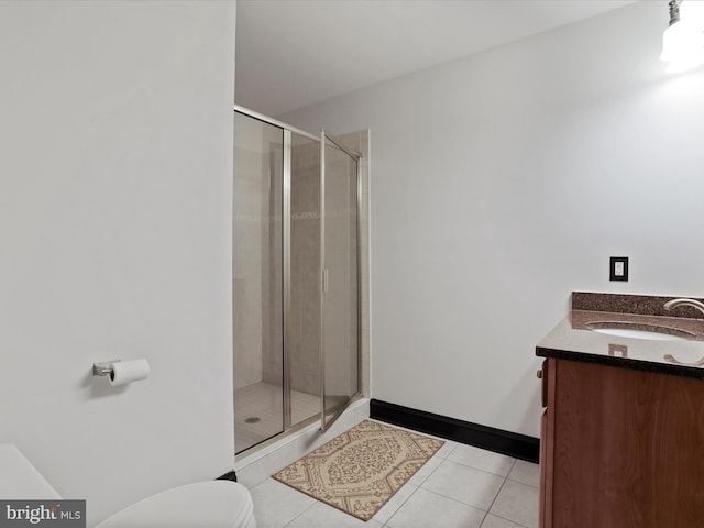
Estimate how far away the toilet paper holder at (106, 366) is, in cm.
121.5
